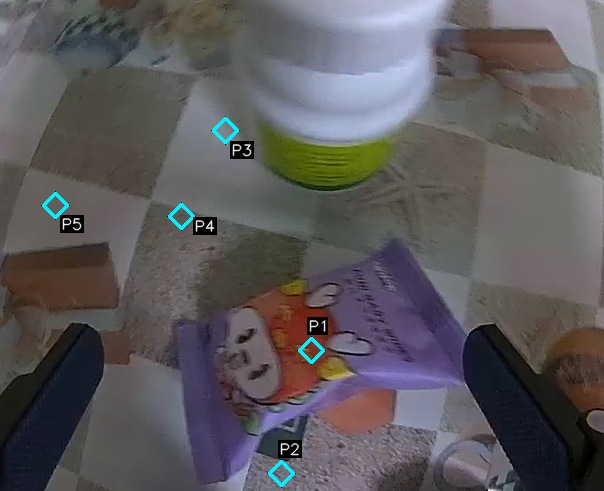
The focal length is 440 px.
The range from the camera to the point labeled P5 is 17 centimetres.
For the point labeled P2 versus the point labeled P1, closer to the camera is the point labeled P1.
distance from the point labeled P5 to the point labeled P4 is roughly 6 centimetres
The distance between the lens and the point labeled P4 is 17 centimetres.
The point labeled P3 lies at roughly 18 centimetres from the camera.
